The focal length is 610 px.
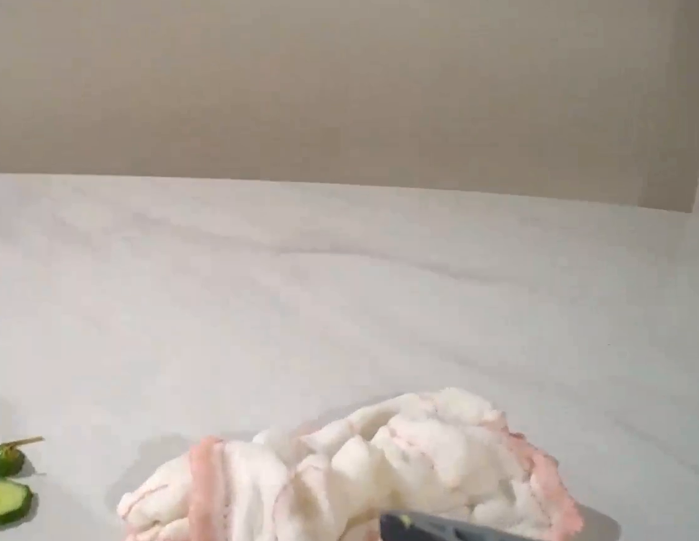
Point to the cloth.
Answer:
(343, 530)

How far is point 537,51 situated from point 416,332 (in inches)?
31.60

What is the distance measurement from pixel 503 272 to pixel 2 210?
0.516 metres

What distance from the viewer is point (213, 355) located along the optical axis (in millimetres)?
340

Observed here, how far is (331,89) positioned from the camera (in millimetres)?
1020

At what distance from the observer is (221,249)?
540mm

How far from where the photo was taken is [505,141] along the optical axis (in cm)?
109.4

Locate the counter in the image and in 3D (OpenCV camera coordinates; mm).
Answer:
[179,289], at (-121, 11, 435)

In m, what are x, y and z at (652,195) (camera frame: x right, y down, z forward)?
(0.545, -0.137, 1.169)

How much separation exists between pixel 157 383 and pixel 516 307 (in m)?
0.277

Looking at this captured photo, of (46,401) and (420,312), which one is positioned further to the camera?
(420,312)

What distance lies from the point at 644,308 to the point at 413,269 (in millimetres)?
179

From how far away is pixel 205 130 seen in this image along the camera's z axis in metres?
1.005

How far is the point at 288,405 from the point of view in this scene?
29.6 cm

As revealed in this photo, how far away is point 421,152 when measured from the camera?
107.7cm

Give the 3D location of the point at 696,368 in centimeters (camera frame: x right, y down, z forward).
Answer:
(22.1, 5.8, 40.1)

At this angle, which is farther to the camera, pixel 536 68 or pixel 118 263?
pixel 536 68

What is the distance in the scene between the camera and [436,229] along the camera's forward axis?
2.194 ft
